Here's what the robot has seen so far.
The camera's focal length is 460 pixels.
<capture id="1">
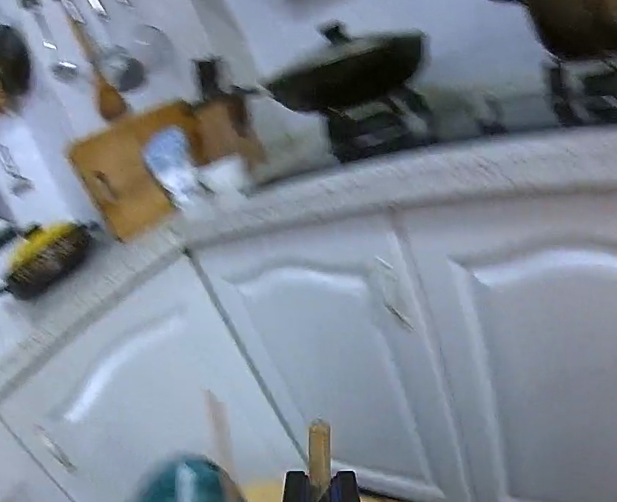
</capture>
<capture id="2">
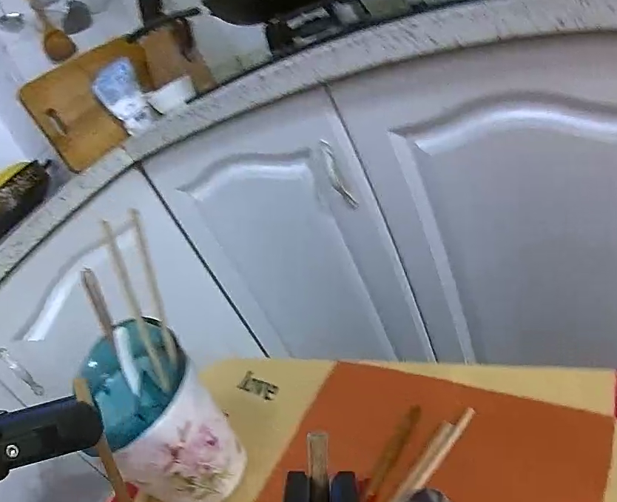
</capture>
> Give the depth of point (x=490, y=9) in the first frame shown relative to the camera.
86.3cm
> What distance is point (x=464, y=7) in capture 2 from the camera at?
41.4cm
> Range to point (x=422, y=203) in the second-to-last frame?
55.2cm
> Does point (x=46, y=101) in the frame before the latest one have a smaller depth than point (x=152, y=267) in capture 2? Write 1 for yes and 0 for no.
0
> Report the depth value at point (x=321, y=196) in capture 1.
60.8cm
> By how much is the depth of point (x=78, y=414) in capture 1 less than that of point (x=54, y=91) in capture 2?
30.5cm
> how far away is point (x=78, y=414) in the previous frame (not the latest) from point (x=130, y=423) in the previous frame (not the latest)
10.7cm
